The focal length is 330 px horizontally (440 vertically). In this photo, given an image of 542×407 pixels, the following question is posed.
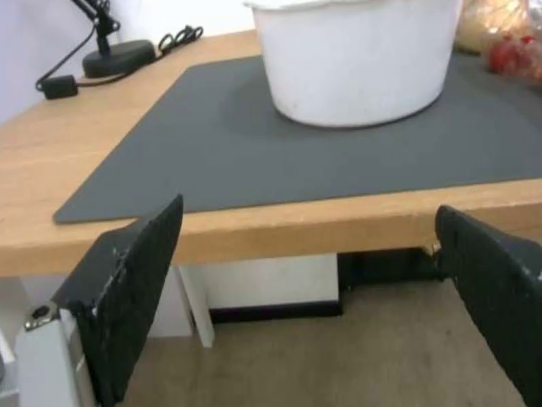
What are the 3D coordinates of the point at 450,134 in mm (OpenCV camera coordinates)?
(166, -48, 296)

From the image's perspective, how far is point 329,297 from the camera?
1.193 meters

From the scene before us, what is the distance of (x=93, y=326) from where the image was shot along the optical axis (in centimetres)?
7.6

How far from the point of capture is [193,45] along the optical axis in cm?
80.1

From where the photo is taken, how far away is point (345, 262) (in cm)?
121.4

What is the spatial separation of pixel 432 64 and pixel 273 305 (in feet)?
3.337

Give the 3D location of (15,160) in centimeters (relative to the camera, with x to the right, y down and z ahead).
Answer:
(-33.0, -4.2, 43.6)

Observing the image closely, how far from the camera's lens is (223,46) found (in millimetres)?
734

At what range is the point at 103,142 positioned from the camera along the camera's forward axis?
0.430m

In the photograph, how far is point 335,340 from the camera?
44.56 inches

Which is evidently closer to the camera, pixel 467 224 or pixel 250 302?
pixel 467 224

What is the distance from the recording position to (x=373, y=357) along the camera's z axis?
1065 millimetres

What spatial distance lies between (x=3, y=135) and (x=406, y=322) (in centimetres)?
115.7

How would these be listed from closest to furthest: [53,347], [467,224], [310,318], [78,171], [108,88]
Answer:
[53,347]
[467,224]
[78,171]
[108,88]
[310,318]

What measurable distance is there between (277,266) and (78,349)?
1.104 metres

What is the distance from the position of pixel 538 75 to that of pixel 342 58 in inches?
8.24

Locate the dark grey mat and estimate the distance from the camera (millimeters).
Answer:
(242,155), 334 millimeters

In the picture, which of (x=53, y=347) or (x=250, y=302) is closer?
(x=53, y=347)
